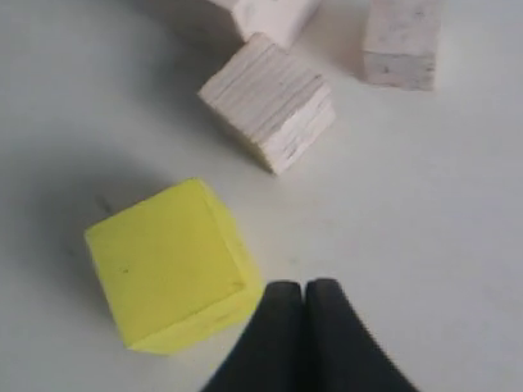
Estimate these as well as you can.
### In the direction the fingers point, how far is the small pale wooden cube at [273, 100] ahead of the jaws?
8.3 inches

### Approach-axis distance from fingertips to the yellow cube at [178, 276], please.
5.8 inches

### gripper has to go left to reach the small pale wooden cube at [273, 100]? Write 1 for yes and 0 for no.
1

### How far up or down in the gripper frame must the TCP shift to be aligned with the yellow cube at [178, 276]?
down 3.1 inches

